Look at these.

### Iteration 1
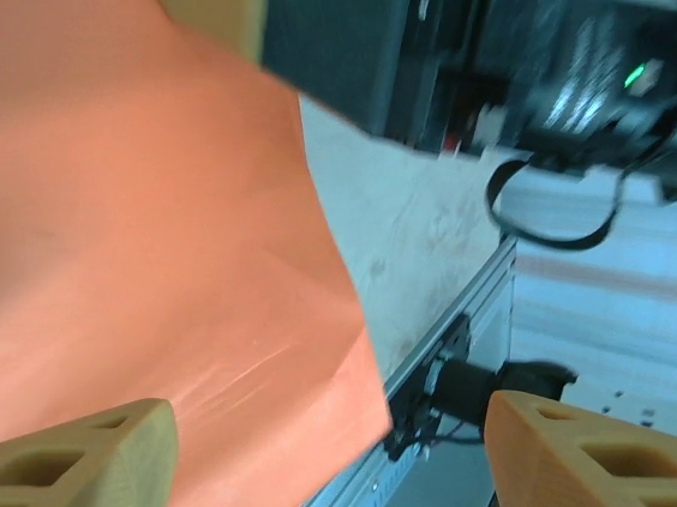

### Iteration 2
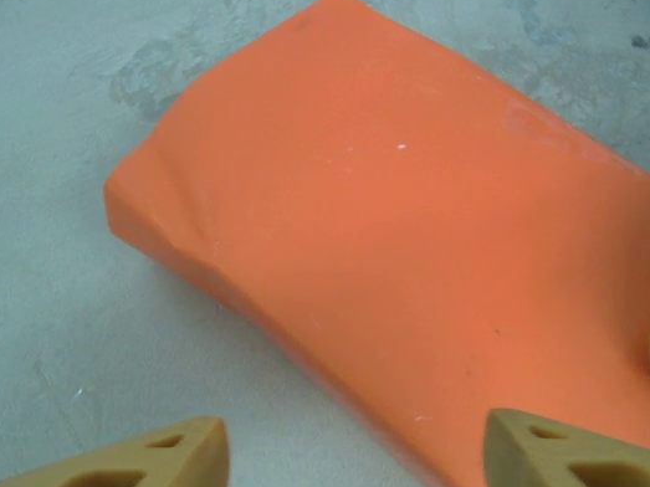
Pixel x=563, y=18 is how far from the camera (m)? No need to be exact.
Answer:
Approximately 0.34 m.
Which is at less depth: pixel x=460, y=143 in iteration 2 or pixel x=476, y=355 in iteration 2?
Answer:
Pixel x=476, y=355 in iteration 2.
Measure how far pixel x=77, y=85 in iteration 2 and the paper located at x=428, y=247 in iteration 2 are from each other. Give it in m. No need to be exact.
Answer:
Approximately 0.25 m.
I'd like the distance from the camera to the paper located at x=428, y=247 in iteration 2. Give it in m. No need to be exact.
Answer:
Approximately 0.18 m.
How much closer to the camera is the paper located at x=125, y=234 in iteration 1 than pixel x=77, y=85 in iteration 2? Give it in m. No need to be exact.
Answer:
0.18 m.
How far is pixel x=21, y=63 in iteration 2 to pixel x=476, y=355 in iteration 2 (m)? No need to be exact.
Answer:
Approximately 0.33 m.
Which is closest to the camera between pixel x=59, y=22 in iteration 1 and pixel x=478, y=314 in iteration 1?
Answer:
Pixel x=59, y=22 in iteration 1.
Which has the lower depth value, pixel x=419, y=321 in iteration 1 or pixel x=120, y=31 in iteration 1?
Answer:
Pixel x=120, y=31 in iteration 1.
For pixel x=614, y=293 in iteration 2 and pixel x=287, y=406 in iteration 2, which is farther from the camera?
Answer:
Pixel x=287, y=406 in iteration 2.
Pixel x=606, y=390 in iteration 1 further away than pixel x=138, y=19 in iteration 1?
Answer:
Yes.
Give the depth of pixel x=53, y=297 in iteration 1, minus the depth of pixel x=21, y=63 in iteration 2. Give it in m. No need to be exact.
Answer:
-0.20 m.
